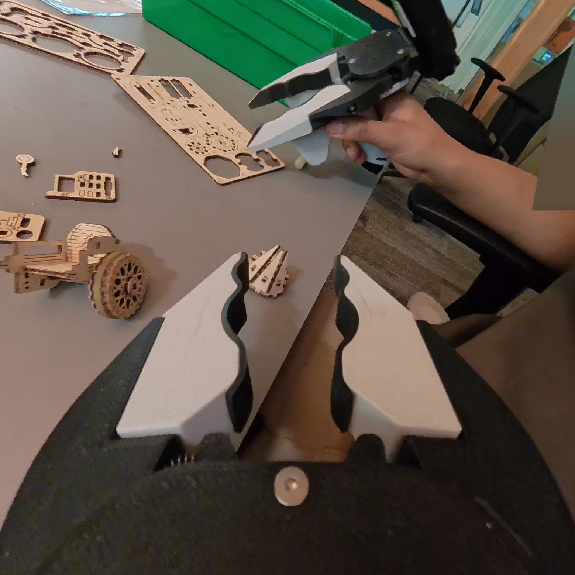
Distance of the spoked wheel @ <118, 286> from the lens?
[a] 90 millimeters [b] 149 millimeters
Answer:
b
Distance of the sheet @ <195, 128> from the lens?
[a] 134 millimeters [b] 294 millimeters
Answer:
b
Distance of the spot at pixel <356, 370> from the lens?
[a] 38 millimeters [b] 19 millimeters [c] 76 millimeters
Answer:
c
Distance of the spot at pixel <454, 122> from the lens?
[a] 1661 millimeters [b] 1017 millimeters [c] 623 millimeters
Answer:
a
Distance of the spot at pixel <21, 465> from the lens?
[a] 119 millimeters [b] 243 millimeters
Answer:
a
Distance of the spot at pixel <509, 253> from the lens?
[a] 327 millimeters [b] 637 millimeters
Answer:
a
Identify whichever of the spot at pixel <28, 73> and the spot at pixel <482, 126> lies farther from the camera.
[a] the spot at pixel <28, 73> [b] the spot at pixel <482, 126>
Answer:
b
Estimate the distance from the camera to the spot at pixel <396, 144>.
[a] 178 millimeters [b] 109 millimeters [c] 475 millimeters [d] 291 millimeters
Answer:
d
